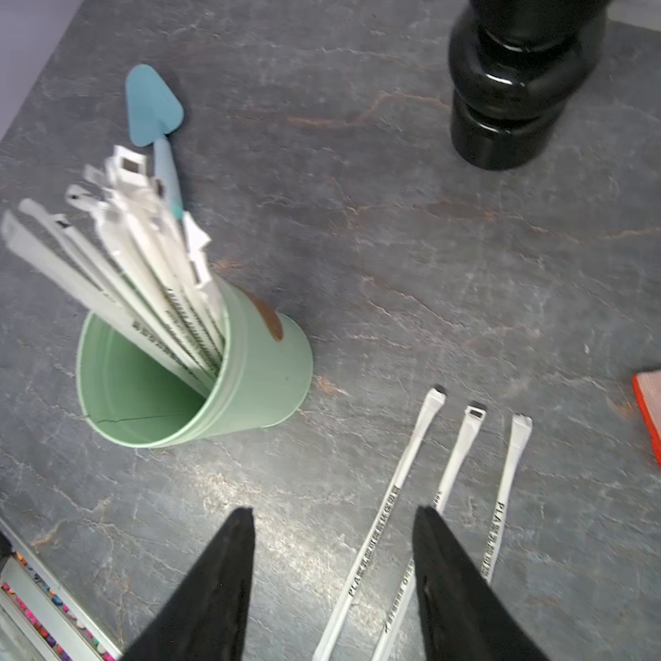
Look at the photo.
Is the mint-green cup at pixel (141, 407) positioned to the left or right of the gripper in this frame?
A) left
B) right
A)

Tell me how much farther the gripper must advance to line up with the mint-green cup at pixel (141, 407).
A) 0.056 metres
B) 0.089 metres
C) 0.143 metres
D) 0.229 metres
C)

